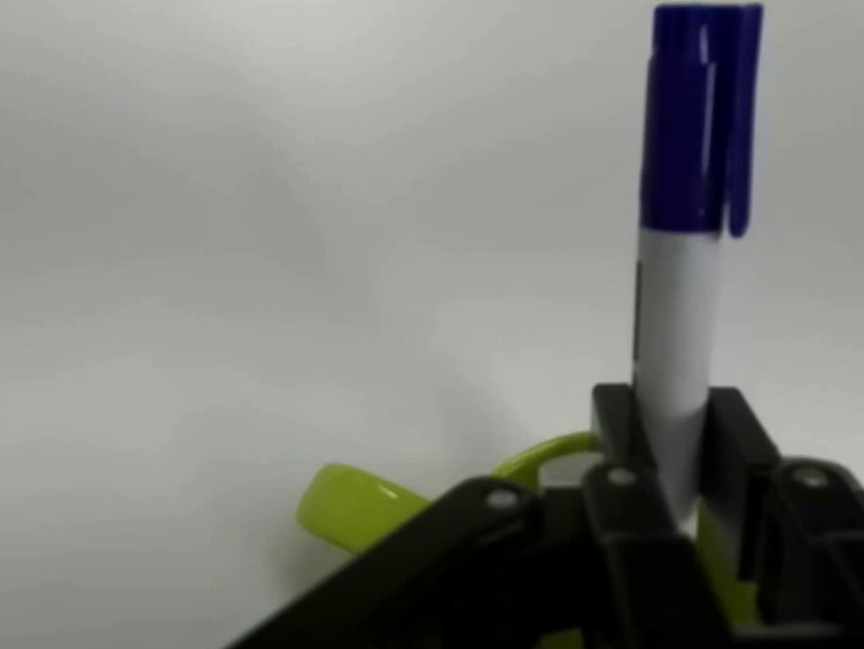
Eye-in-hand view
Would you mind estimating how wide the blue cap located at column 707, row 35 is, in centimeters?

The estimated width of the blue cap located at column 707, row 35 is 1.8 centimeters.

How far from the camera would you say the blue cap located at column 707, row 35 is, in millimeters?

From where the picture was taken, the blue cap located at column 707, row 35 is about 135 millimeters away.

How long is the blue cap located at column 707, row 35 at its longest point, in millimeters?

Along its longest axis, the blue cap located at column 707, row 35 measures 36 millimeters.

